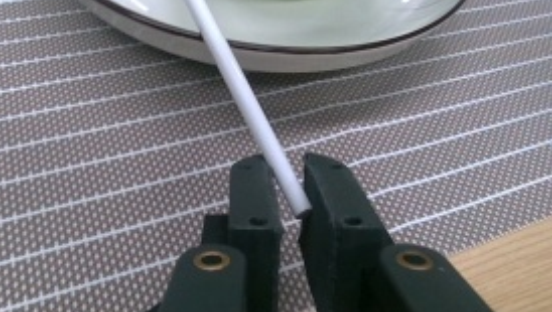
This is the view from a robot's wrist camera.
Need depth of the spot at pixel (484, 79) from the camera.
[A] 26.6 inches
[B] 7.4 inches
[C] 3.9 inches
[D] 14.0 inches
B
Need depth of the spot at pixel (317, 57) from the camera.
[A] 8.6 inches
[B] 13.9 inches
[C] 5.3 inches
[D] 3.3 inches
C
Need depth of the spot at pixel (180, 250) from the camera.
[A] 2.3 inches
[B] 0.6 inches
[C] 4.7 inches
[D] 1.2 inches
C
